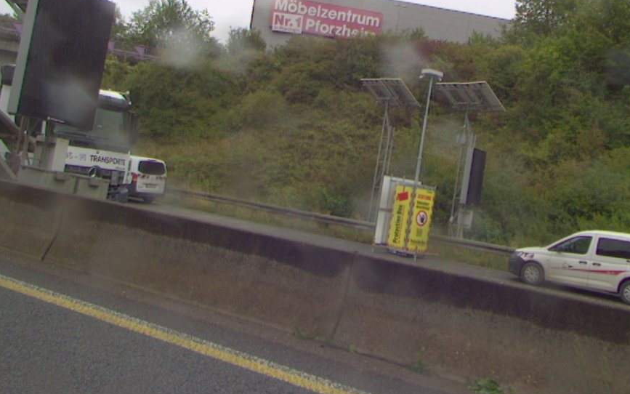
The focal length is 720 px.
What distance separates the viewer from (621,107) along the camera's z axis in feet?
106

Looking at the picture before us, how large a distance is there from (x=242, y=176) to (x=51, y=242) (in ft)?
91.9

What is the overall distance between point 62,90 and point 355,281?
671cm

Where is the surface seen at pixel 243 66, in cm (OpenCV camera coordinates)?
(-486, -864, 4927)

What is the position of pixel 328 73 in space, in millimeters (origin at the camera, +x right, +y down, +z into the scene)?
(835, -7365, 44373)

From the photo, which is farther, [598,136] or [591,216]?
[598,136]

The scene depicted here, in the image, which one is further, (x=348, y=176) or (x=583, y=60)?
(x=583, y=60)

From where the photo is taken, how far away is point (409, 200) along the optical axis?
2339cm

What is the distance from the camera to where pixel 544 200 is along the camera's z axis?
28112 millimetres

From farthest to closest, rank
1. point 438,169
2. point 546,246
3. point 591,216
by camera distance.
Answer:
point 438,169 → point 591,216 → point 546,246

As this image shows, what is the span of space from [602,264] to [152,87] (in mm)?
32177

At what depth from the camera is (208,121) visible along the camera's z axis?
43.5 metres

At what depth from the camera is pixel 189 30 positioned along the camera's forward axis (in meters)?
70.4

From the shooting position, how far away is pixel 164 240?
25.5 ft

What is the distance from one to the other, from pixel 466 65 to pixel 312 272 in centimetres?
3498

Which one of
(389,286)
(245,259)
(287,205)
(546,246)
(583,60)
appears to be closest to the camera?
(389,286)

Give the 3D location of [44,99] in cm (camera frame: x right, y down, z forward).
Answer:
(-402, -140, 1087)

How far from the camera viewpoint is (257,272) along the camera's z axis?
7016 mm

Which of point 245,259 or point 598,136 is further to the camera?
point 598,136

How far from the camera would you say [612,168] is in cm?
2859

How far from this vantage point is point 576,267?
1975 centimetres

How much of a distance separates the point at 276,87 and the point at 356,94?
187 inches

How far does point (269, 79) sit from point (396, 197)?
86.6ft
